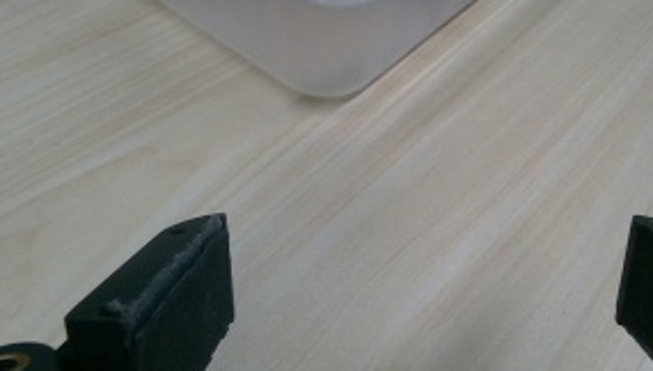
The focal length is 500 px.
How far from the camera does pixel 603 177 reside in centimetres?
18.2

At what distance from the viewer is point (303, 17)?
0.517 feet

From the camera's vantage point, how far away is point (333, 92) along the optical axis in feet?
0.642

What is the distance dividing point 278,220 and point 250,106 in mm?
54

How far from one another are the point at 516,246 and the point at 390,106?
0.248 ft

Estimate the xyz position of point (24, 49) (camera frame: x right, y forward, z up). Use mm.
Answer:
(-119, 215, 54)

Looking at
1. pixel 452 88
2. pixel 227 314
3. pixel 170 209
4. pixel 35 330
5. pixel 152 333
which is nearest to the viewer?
pixel 152 333

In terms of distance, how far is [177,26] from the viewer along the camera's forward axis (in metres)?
0.226

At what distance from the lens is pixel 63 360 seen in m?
0.066

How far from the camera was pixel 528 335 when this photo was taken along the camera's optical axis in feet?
0.477

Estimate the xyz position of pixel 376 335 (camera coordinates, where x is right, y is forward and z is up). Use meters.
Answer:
(0.015, 0.146, -0.045)

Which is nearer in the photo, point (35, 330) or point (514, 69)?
point (35, 330)

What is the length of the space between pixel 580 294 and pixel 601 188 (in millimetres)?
47

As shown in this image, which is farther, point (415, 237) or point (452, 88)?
point (452, 88)

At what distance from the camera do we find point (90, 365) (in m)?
0.066

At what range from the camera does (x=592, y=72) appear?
0.218 meters

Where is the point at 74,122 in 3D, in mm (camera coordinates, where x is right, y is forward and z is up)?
(-91, 193, 23)

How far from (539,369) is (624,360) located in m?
0.028

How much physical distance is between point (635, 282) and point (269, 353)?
0.098m

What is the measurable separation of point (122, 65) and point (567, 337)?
0.635ft

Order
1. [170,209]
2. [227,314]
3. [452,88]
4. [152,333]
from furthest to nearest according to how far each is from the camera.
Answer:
[452,88] > [170,209] > [227,314] > [152,333]

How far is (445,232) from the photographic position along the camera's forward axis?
0.547ft

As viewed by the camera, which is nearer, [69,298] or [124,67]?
[69,298]
